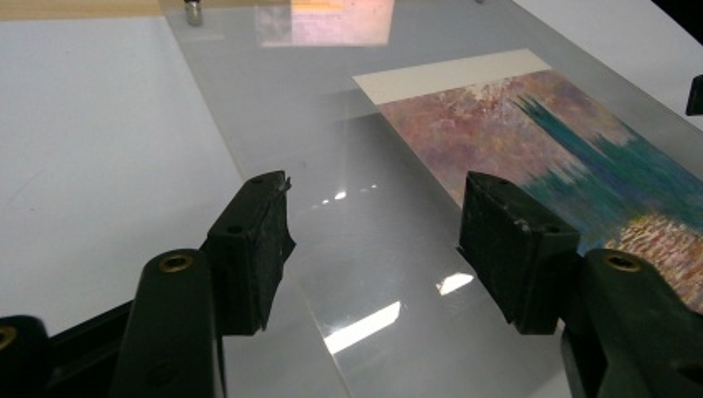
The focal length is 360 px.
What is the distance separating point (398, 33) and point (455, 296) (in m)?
0.178

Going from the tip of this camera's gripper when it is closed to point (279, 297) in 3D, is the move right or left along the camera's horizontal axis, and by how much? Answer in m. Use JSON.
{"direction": "left", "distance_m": 0.038}

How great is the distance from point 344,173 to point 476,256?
0.092 metres

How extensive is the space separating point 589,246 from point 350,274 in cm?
9.2

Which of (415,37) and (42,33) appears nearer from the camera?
(42,33)

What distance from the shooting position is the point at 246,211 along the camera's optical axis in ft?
0.261

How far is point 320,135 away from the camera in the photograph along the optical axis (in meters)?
0.184

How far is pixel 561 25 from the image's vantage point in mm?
317

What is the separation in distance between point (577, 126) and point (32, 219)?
0.788 feet

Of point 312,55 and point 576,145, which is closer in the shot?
point 576,145

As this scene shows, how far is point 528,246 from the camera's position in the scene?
7.7 cm

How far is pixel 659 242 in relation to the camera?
142 mm

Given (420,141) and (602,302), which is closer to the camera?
(602,302)

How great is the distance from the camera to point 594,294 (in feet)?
0.220

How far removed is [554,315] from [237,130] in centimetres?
14.7

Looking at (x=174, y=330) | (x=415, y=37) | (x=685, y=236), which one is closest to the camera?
(x=174, y=330)

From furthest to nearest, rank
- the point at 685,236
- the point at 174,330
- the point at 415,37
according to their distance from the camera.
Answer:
1. the point at 415,37
2. the point at 685,236
3. the point at 174,330

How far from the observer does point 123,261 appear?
130 mm

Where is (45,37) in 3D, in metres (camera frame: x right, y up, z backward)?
(-0.142, 0.075, -0.166)

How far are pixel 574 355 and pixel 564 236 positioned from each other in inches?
0.93

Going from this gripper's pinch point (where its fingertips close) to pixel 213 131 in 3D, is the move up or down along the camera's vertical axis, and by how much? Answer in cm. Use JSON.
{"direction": "up", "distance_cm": 3.3}

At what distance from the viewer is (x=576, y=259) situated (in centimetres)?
7.5

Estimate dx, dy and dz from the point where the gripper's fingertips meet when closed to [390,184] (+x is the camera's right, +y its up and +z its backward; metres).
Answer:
(0.010, 0.009, -0.070)

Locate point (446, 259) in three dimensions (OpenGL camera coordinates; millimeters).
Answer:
(45, -28, -170)

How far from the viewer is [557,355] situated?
16.2 cm

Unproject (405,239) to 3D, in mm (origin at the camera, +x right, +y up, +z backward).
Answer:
(25, -19, -169)

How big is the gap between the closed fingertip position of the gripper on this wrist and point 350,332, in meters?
0.059
